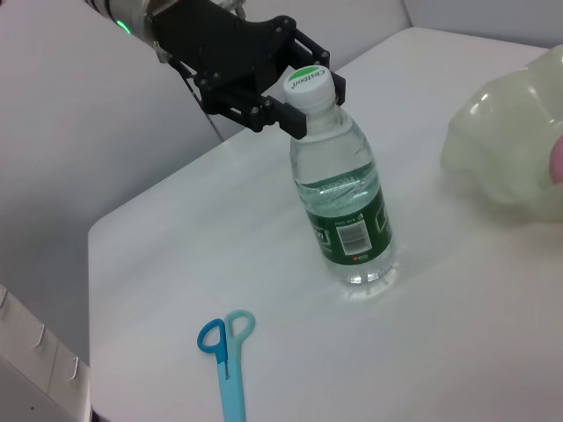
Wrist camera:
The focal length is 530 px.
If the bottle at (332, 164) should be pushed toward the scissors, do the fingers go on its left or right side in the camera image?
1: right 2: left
1
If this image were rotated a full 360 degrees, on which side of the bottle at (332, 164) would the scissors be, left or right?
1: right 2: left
2
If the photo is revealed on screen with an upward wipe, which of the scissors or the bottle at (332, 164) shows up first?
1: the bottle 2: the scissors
2
